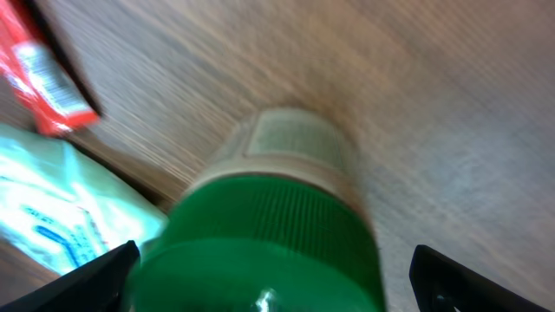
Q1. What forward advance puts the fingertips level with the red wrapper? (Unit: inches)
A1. 2.3 inches.

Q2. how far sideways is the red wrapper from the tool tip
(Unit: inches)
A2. 4.3 inches to the left.

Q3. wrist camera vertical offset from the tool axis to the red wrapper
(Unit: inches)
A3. 1.8 inches up.

